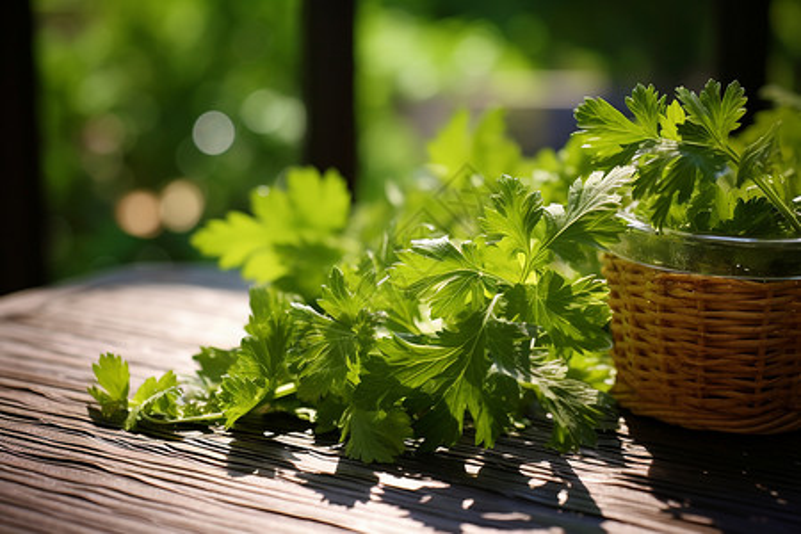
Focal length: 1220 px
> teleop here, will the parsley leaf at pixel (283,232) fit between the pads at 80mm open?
Yes.
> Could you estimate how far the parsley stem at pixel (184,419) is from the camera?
519mm.
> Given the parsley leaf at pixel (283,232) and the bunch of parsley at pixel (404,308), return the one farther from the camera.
The parsley leaf.
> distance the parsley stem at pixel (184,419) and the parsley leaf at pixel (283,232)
143mm.
